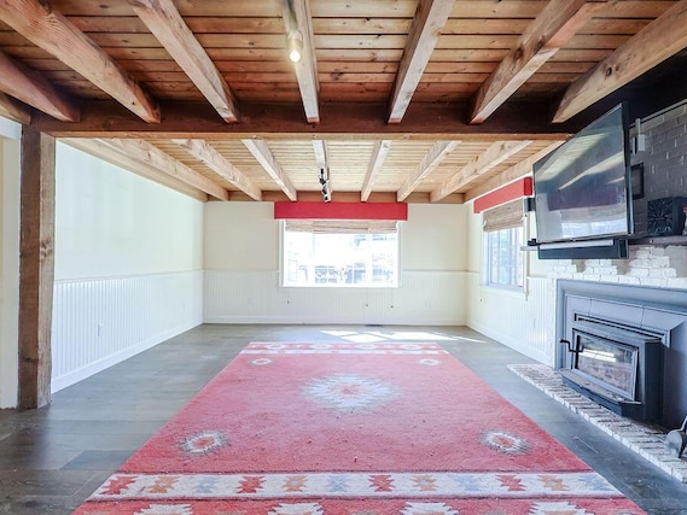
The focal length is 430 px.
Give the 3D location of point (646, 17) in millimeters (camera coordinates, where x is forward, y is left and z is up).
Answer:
(2205, -1563, 1239)

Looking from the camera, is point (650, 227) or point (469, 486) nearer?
point (469, 486)

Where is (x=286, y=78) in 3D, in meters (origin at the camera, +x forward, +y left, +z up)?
(2.95, 0.39, 1.23)

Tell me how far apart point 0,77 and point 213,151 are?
2.22 meters

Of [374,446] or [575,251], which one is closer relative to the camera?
[374,446]

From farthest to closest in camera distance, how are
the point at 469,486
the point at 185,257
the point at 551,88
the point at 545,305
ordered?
the point at 185,257 > the point at 545,305 > the point at 551,88 > the point at 469,486

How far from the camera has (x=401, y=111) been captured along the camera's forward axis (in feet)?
10.0

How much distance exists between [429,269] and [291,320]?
2.67m

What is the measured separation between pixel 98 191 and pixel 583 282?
4.87m

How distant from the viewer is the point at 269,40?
2440 millimetres

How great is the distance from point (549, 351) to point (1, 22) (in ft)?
17.3

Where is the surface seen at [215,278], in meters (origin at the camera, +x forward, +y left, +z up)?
(7.78, 2.32, -0.37)

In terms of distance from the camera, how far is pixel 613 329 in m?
3.37

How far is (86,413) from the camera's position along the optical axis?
3.26 metres

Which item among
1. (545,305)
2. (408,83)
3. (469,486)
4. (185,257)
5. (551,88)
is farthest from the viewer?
(185,257)

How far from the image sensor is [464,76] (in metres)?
2.91

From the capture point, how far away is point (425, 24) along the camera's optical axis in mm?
2029

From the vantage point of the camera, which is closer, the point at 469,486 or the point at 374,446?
the point at 469,486

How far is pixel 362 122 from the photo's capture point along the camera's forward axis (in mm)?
3361

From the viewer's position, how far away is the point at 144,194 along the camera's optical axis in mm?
5488

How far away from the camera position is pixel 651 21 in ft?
7.34

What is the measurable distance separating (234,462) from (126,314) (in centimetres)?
327

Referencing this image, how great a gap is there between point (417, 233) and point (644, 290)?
15.9ft
